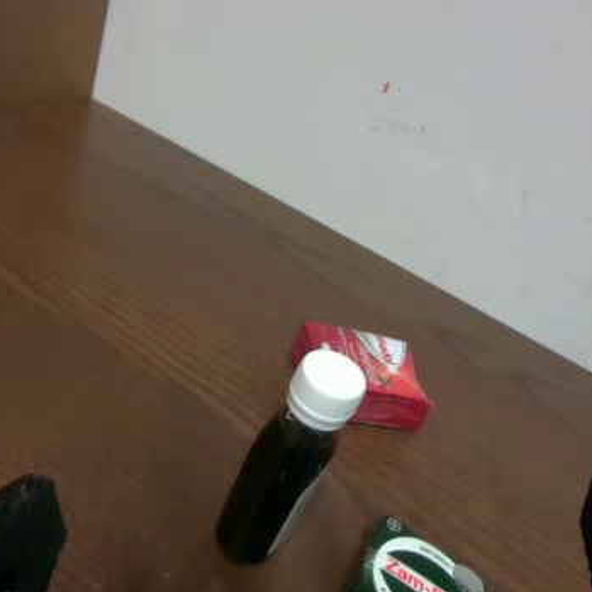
To line up with the green Zam-Buk box at 413,579, the gripper should sidestep right.
the depth move for the white cap at 326,392 to reach the red box at 397,404, relative to the camera, is farther
If the robot picked up the green Zam-Buk box at 413,579, it would carry it to the dark bottle by moving it to the left in the frame.
If the robot picked up the red box at 397,404, it would carry it to the dark bottle by moving it to the left in the frame.
Against the dark bottle, in depth from the camera, the red box at 397,404 is farther.
